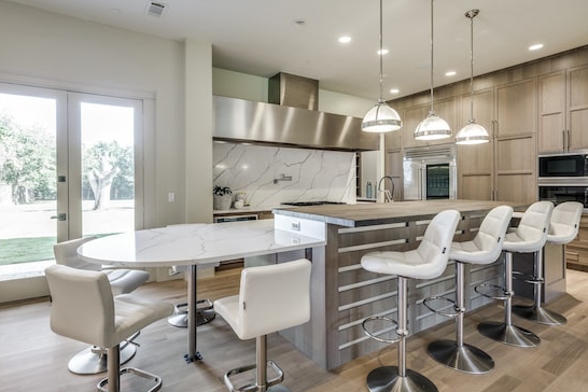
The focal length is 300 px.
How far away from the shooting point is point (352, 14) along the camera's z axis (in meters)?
3.17

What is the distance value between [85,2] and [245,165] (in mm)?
2786

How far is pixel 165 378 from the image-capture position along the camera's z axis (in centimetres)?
197

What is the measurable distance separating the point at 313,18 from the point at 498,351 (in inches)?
137

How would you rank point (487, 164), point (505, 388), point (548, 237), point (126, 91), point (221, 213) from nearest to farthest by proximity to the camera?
1. point (505, 388)
2. point (548, 237)
3. point (126, 91)
4. point (221, 213)
5. point (487, 164)

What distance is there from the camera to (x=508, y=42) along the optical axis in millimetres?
3927

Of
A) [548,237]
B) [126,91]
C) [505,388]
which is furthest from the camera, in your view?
[126,91]

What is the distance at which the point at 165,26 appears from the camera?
3375mm

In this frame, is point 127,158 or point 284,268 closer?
point 284,268

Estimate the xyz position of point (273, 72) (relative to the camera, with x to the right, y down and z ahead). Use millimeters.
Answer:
(-352, -2021, 4869)

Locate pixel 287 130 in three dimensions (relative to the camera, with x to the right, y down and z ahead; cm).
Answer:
(-12, -102, 470)

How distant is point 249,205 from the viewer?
4964mm

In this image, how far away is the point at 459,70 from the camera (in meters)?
4.91

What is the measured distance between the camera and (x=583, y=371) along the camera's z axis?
7.02ft

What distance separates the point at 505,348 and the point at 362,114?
505cm

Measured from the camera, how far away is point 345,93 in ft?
20.2

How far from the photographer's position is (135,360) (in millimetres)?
2158

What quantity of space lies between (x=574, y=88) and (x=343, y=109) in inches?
136

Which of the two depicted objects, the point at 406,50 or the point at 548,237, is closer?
the point at 548,237

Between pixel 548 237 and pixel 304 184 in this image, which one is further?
pixel 304 184

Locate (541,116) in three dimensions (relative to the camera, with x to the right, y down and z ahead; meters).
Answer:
(3.60, -1.16, 4.53)

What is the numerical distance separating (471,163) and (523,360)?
387cm

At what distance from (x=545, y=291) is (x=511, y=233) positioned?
852mm
